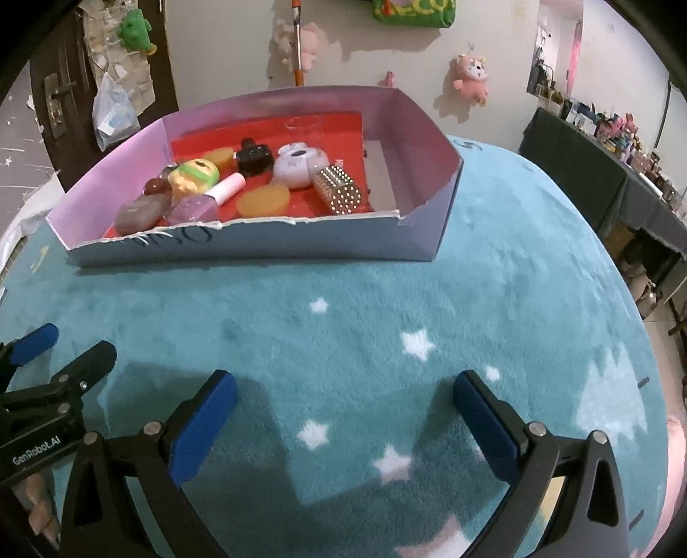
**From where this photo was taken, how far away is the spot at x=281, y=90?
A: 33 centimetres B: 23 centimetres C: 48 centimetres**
B

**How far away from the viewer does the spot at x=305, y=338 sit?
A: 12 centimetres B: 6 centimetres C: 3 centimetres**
A

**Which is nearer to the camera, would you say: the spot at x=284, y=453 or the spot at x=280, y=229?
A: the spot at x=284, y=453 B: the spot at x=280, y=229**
A

